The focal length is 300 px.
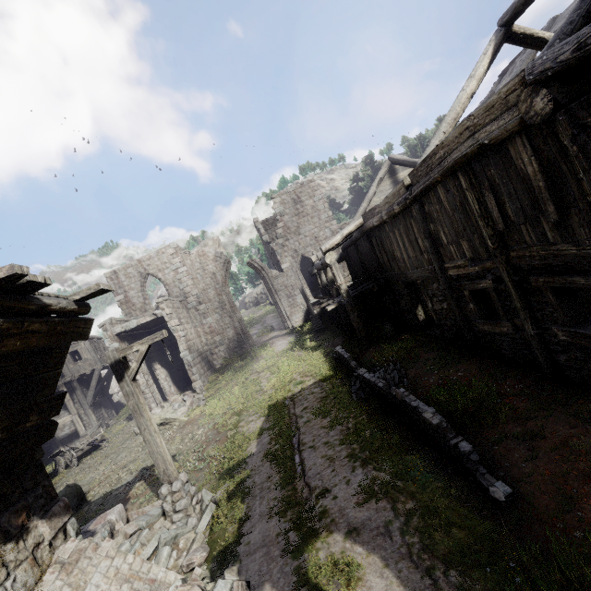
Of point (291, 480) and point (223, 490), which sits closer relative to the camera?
point (291, 480)

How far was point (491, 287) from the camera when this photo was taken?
7.28 m

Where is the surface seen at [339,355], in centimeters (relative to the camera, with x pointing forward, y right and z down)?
(1263, 188, 255)

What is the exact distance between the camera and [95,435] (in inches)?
760

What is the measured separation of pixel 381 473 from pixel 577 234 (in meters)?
5.61

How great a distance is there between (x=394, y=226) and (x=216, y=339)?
682 inches

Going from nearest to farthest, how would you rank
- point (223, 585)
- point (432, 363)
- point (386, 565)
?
point (386, 565)
point (223, 585)
point (432, 363)

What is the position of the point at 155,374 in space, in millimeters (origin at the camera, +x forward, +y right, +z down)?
(21516, -10186, 5749)

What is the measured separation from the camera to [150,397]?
734 inches

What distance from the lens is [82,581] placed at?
500cm

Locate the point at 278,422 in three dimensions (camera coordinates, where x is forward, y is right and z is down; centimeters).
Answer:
(1026, -59, 441)

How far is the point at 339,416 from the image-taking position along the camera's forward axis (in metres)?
8.70

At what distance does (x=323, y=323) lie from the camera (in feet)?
72.2

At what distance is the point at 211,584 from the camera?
5.36m

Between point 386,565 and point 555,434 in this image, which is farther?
point 555,434

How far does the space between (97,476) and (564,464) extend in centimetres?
1722

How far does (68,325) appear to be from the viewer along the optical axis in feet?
17.7

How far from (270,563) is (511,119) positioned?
8800 mm

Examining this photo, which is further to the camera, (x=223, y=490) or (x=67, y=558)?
(x=223, y=490)

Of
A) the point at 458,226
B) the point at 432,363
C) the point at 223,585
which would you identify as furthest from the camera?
the point at 432,363

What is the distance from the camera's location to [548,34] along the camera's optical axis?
30.3 ft

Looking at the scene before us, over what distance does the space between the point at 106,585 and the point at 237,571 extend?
2.23m

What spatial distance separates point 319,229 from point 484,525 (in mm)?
23188
